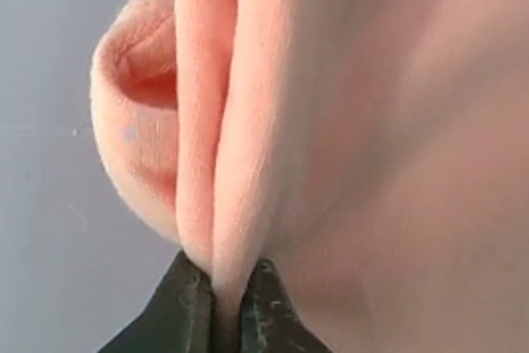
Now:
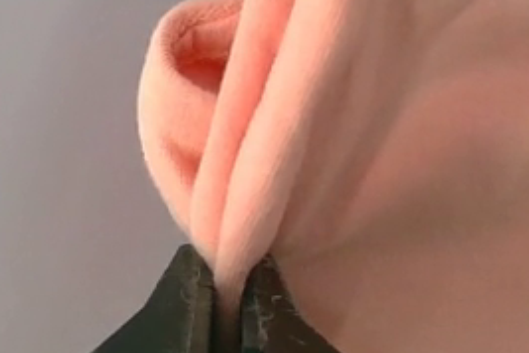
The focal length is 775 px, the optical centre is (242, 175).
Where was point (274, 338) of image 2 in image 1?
on the gripper
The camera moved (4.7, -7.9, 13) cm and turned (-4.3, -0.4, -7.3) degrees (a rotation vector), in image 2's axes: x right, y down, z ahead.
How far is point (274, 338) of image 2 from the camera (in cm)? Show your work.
Match in image 1: it moves with the camera, so can't triangulate
Depth by eye ≈ 9.6 cm
